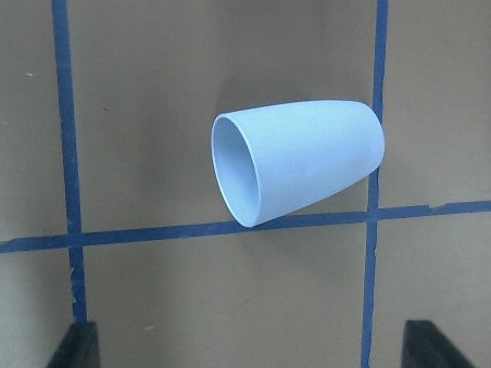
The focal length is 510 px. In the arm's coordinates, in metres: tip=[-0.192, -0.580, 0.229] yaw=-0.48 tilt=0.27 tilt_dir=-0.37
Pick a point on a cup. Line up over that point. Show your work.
Cup: at (282, 157)
Where the gripper would land: (155, 211)
Error right in the picture ≈ 0.073 m
Error up in the picture ≈ 0.042 m
Picture right, in the arm's axes = (cos(yaw), sin(yaw)) = (cos(-0.48), sin(-0.48)) = (0.887, -0.462)
Picture up, in the arm's axes = (-sin(yaw), cos(yaw)) = (0.462, 0.887)
Move = error right × picture right + error up × picture up = 0.073 × (0.887, -0.462) + 0.042 × (0.462, 0.887) = (0.084, 0.004) m
Target = tip + move = (-0.192, -0.580) + (0.084, 0.004) = (-0.108, -0.576) m
Length of the move = √(0.084² + 0.004²) = 0.084 m
Lined up before the move (within 0.02 m)? 0.084 ≥ 0.02, so no
